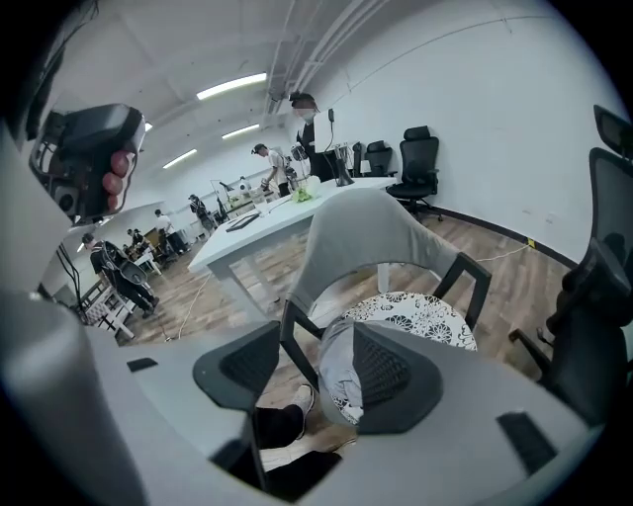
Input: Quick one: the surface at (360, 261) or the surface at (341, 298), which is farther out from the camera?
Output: surface at (341, 298)
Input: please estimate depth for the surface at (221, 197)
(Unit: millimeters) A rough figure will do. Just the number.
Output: 4193
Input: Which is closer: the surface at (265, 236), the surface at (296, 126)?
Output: surface at (265, 236)
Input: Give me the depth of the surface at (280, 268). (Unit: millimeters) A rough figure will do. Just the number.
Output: 1648
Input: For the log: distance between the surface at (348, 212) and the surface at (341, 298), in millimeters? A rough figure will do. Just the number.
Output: 811
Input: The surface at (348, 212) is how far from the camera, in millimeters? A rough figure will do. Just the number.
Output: 449
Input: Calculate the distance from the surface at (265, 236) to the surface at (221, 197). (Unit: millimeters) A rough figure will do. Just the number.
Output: 4990
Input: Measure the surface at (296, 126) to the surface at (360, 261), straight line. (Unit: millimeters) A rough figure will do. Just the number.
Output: 5032
